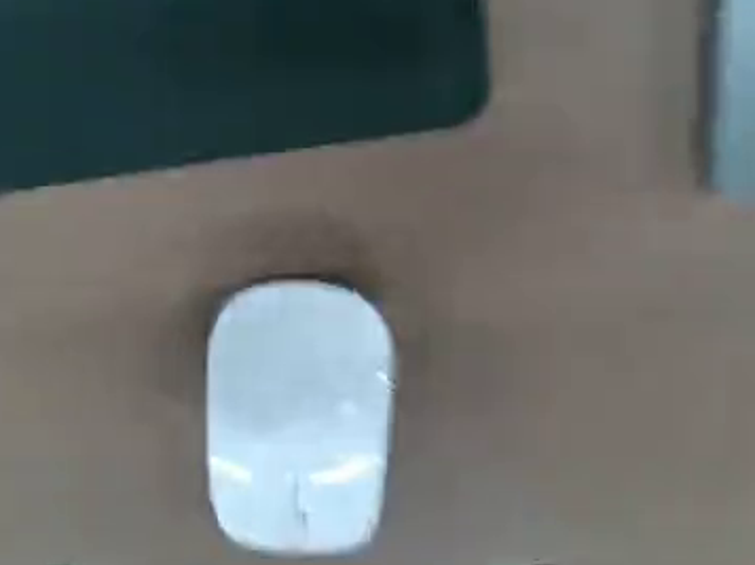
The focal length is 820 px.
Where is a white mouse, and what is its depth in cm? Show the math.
Position in the image: (299, 348)
Endpoints: (208, 417), (390, 417)
Span in pixels = 390 - 208 = 182 px
True span ≈ 5.6 cm
Distance = focal length * true span / span in pixels = 820 * 5.6 / 182 = 25.2 cm
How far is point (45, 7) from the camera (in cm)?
21.8
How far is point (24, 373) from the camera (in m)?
0.28
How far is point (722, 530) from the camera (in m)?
0.30
